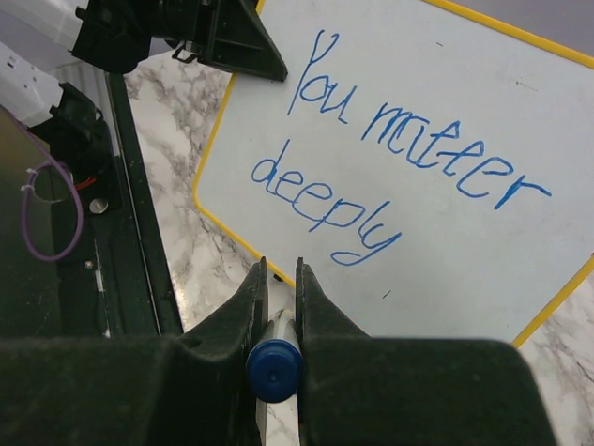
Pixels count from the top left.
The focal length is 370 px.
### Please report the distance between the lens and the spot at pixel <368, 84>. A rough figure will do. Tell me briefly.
The estimated depth of the spot at pixel <368, 84> from the camera is 31 centimetres.

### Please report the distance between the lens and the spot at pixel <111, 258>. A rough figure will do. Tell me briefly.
The estimated depth of the spot at pixel <111, 258> from the camera is 56 centimetres.

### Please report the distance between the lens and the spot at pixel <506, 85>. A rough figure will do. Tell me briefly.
The estimated depth of the spot at pixel <506, 85> from the camera is 26 centimetres.

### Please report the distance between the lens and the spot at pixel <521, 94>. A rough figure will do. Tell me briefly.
The estimated depth of the spot at pixel <521, 94> from the camera is 26 centimetres.

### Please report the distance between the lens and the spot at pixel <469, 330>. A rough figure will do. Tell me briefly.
The estimated depth of the spot at pixel <469, 330> from the camera is 29 centimetres.

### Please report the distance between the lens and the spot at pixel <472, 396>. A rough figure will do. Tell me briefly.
The estimated depth of the spot at pixel <472, 396> from the camera is 3 centimetres.

